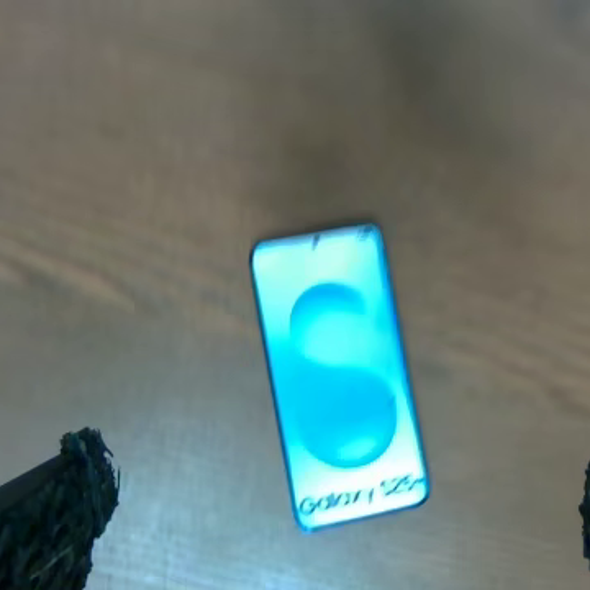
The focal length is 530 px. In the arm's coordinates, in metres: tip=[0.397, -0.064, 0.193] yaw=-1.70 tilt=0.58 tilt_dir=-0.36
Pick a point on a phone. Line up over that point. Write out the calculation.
Phone: at (349, 433)
Spot straight below the gripper: (292, 394)
Error right in the picture ~ 0.031 m
Error up in the picture ~ -0.020 m
Picture right, in the arm's axes = (cos(yaw), sin(yaw)) = (cos(-1.70), sin(-1.70)) = (-0.129, -0.992)
Picture up, in the arm's axes = (-sin(yaw), cos(yaw)) = (0.992, -0.129)
Move = error right * picture right + error up * picture up = 0.031 * (-0.129, -0.992) + (-0.020) * (0.992, -0.129) = (-0.024, -0.028) m
Goal = tip + move = (0.397, -0.064) + (-0.024, -0.028) = (0.373, -0.092) m
Distance to move = sqrt((-0.024)**2 + (-0.028)**2) = 0.037 m
Lined up to begin with (within 0.02 m)? 0.037 >= 0.02, so no
